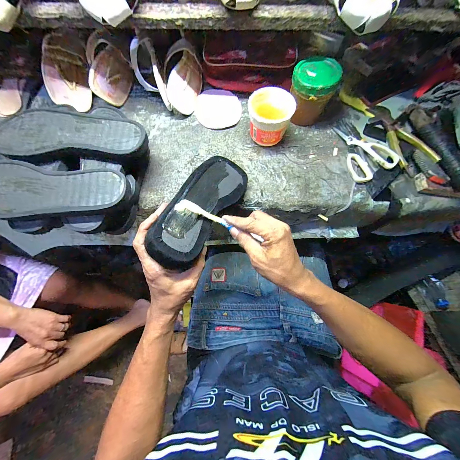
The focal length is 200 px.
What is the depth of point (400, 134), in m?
0.444
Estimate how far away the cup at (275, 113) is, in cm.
44.0
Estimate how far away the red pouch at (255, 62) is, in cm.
49.5
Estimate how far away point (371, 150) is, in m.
0.448
